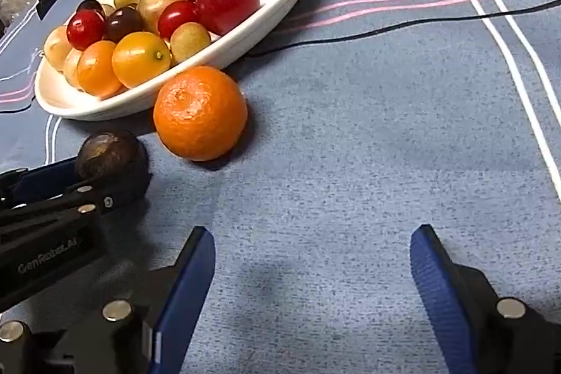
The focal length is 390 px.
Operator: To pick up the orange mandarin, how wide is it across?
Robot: 0.044 m.
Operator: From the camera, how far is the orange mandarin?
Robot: 0.166 m.
